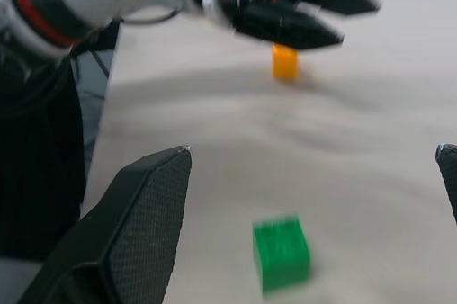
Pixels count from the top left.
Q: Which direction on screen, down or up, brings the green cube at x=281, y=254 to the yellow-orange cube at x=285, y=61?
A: Up.
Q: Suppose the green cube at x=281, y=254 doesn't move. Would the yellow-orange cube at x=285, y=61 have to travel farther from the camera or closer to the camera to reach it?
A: Closer.
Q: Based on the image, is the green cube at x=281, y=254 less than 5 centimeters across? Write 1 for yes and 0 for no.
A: 1
